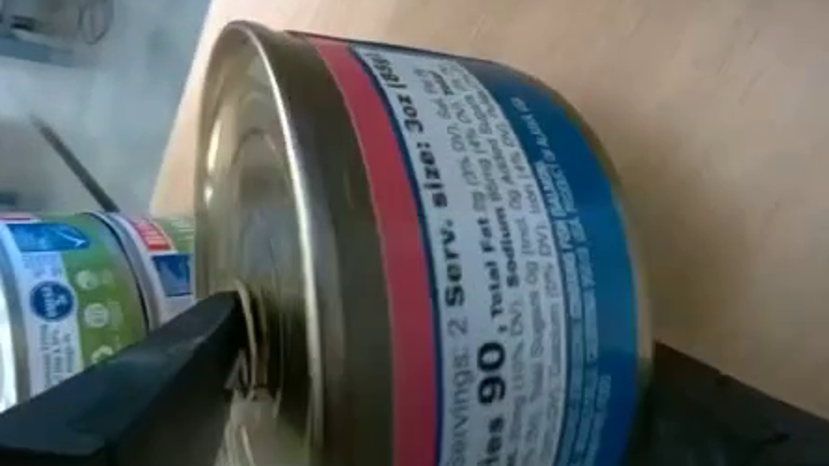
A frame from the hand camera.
Operator: Fingertips to the can located at [412, 219]: how far? In cm, please.
Robot: 4.5 centimetres.
